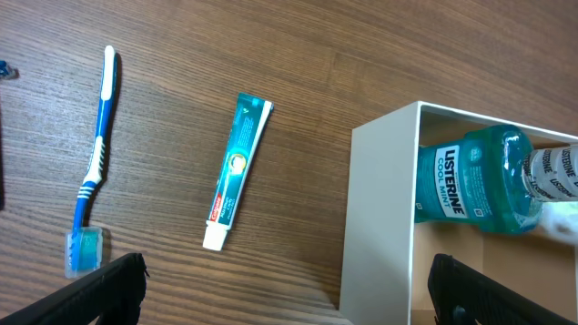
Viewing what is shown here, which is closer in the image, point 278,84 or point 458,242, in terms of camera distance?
point 278,84

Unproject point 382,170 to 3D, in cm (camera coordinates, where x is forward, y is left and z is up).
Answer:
(24.7, -7.8, -0.7)

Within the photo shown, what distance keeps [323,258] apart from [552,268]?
0.703 ft

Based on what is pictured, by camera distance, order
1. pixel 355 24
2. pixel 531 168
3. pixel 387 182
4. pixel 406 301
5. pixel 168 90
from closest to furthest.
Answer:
pixel 531 168 < pixel 406 301 < pixel 387 182 < pixel 168 90 < pixel 355 24

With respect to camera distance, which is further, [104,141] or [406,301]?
[104,141]

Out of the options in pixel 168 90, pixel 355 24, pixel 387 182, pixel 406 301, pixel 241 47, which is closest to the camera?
pixel 406 301

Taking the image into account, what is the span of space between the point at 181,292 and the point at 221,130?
0.477ft

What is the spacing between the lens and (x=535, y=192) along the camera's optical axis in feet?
0.574

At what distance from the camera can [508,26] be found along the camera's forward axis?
0.402 meters

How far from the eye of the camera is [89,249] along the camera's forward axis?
223 millimetres

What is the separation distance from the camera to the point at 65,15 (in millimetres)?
249

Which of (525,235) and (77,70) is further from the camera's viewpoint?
(525,235)

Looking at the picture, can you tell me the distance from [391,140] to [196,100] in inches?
6.93

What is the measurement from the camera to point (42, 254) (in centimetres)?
22.5

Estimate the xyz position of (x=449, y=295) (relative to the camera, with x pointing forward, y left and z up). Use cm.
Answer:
(8.3, -4.6, -3.8)

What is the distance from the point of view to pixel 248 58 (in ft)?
0.952

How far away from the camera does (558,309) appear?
0.265 meters

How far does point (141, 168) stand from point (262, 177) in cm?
10.5

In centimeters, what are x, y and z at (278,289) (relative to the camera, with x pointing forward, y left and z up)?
(27.2, 0.9, -11.8)

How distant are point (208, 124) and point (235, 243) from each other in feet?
0.365

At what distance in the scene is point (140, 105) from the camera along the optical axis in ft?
0.844

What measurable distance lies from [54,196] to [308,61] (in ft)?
0.841

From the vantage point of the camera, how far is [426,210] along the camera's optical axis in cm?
26.5
